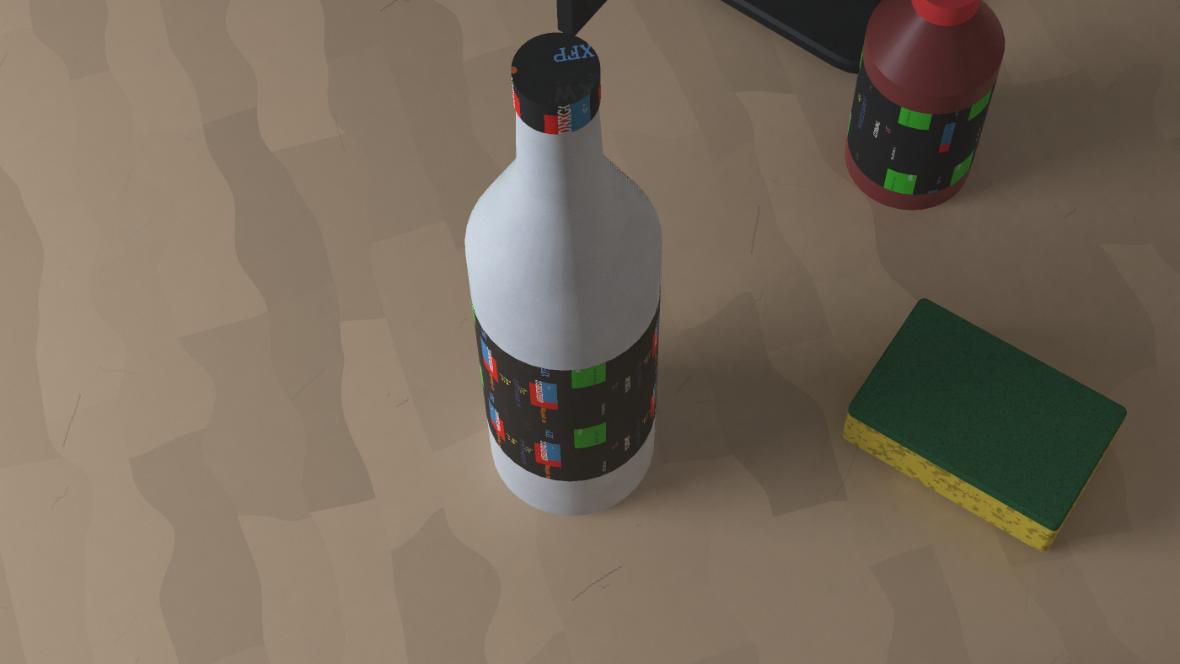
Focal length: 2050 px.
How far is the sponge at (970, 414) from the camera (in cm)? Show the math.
Physical span ≈ 10.7 cm
Endpoints: (878, 361), (1087, 482)
Span in pixels = √((1087 - 878)² + (482 - 361)²) = 241 px
Distance = focal length × physical span / span in pixels = 2050 × 10.7 / 241 = 91.0 cm
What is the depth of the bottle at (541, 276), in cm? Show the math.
Physical span ≈ 7.4 cm
Endpoints: (469, 286), (661, 261)
Span in pixels = √((661 - 469)² + (286 - 261)²) = 194 px
Distance = focal length × physical span / span in pixels = 2050 × 7.4 / 194 = 78.2 cm
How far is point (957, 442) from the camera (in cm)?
91.6
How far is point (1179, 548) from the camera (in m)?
0.927
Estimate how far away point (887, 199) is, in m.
1.005
